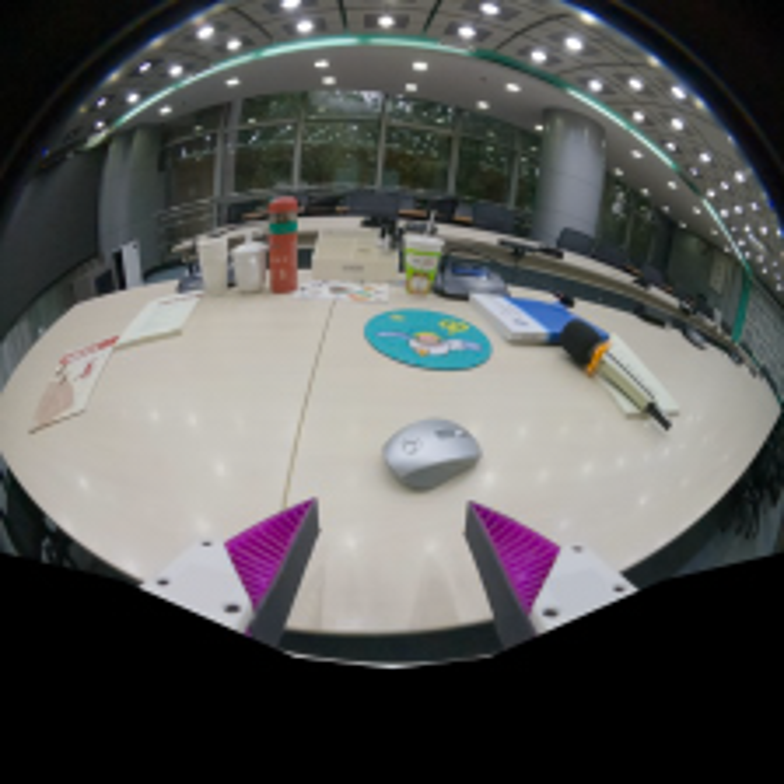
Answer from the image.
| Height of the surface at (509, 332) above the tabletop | 0.019 m |
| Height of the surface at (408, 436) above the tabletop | 0.031 m |
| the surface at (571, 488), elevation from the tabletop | 0.000 m |
